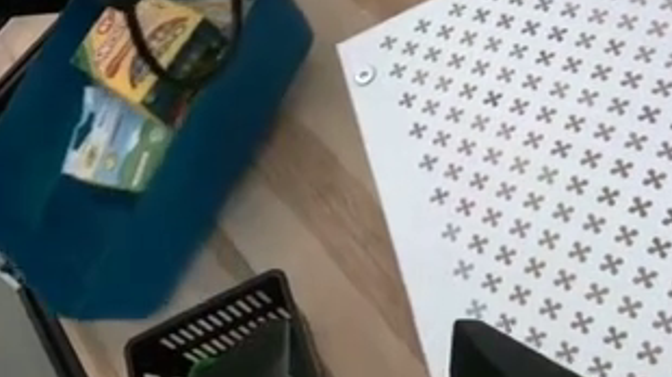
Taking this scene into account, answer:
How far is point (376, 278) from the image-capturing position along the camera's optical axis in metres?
0.43

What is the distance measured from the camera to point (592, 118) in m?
0.27

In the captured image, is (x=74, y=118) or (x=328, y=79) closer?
(x=328, y=79)

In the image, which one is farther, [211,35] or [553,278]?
[211,35]

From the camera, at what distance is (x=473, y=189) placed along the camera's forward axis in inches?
10.88

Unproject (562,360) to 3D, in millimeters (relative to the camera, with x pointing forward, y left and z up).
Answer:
(239, -76, -58)

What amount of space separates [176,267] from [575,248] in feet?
0.99

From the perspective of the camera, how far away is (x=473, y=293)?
0.854 ft

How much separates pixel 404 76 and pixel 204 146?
19.2 centimetres

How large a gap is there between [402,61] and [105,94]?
293 mm

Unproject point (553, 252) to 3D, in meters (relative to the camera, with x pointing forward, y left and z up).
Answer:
(0.254, -0.077, -0.023)

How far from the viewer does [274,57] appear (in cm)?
47.5

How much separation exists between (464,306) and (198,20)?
0.29m

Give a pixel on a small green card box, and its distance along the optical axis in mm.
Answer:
(111, 135), 516 mm

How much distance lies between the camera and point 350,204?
1.501 feet

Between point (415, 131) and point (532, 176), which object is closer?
point (532, 176)

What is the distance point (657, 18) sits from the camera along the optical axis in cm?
27.4

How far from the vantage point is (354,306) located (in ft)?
1.41
